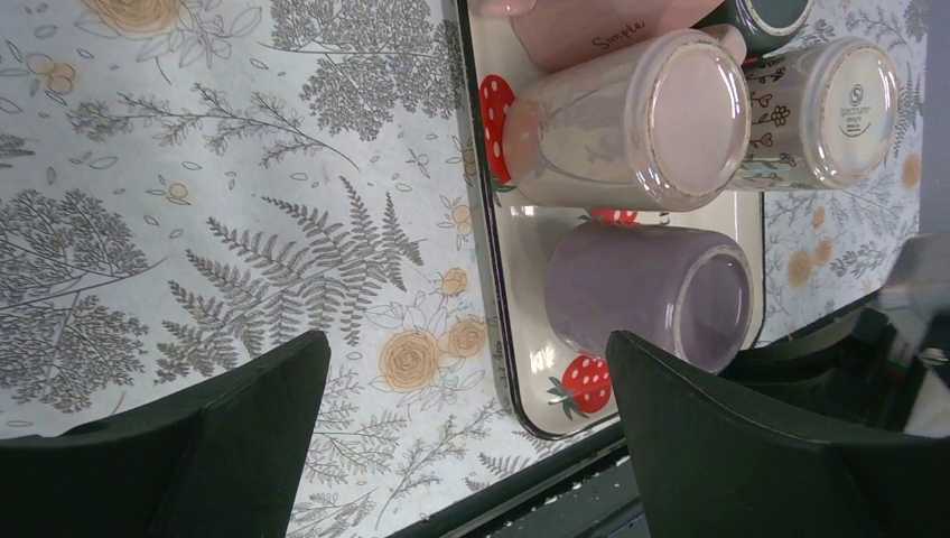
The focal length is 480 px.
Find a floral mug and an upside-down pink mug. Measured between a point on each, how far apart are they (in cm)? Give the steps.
Floral mug: at (823, 111), depth ≈ 26.4 cm
Upside-down pink mug: at (627, 119), depth ≈ 21.6 cm
Offset in the image plane ≈ 12.6 cm
Depth offset = 26.4 − 21.6 = 4.8 cm
Total distance = √(offset in the image plane² + depth offset²) = √(12.6² + 4.8²) = 13.5 cm
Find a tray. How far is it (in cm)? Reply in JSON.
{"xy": [509, 259], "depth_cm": 32.3}
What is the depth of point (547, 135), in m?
0.270
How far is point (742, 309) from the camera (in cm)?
26.9
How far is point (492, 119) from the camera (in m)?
0.303
